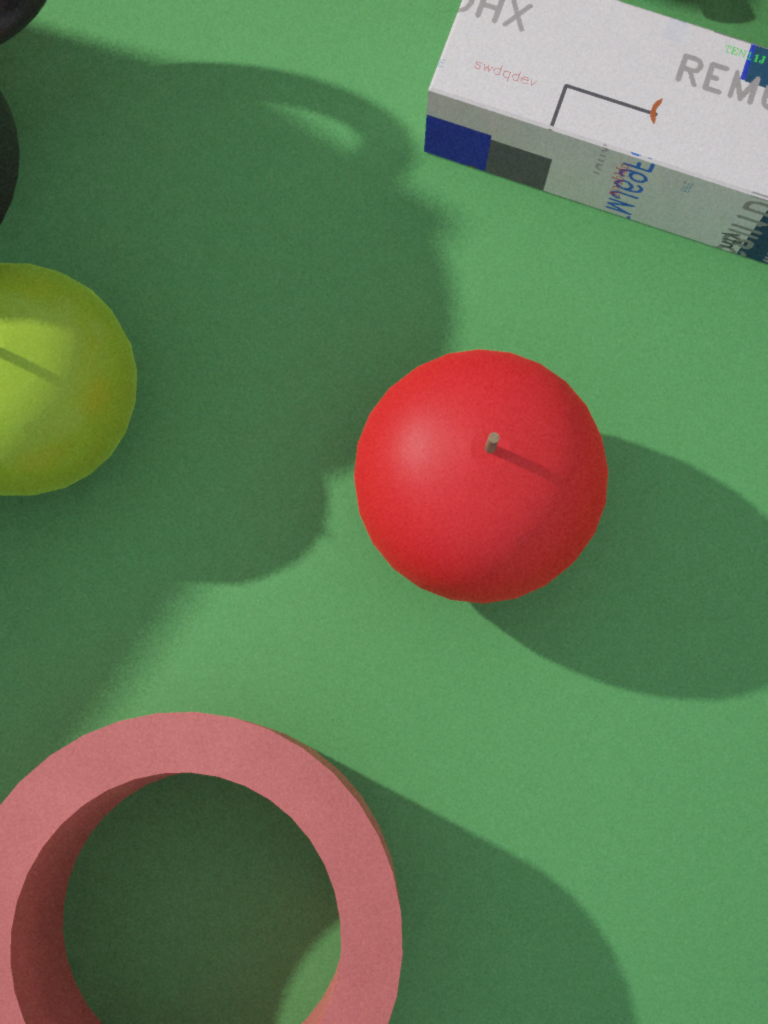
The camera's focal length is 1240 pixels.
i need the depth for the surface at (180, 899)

332 mm

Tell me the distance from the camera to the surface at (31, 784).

291 mm

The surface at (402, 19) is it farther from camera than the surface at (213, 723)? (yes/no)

yes

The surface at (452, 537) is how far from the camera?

297 mm

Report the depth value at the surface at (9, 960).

283 mm

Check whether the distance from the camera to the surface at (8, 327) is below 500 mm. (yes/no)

yes

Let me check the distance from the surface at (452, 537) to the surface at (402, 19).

181 mm

